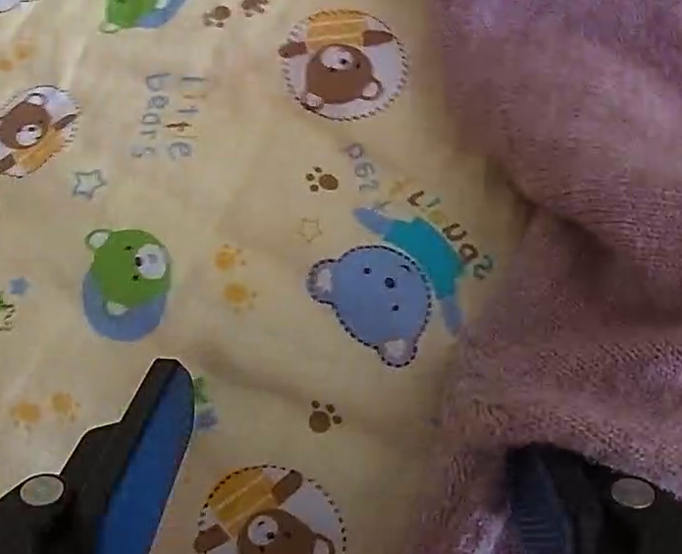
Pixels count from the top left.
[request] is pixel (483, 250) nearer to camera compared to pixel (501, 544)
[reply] No.
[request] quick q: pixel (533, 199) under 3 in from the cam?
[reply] No.
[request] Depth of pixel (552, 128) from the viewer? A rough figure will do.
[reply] 6 in or so.
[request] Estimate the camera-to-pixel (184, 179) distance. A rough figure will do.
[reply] Depth: 7 in.
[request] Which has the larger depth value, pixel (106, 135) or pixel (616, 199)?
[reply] Pixel (106, 135).
